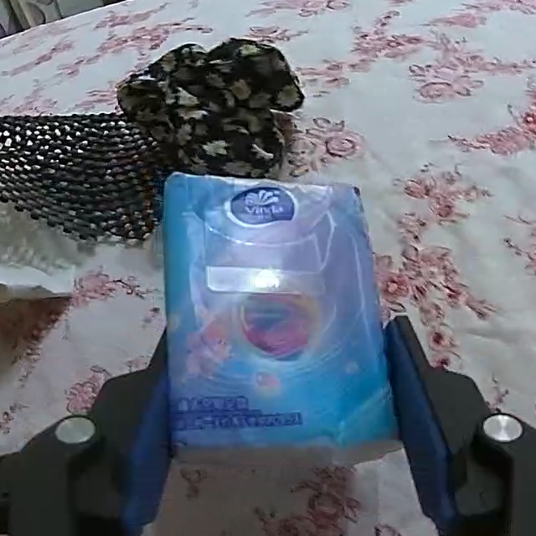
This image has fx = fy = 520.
**From where this photo was taken, how far away is the blue tissue pack?**
It's about 105 millimeters away.

**For my lab report, what is the width of the blue tissue pack?**
47 millimeters or so.

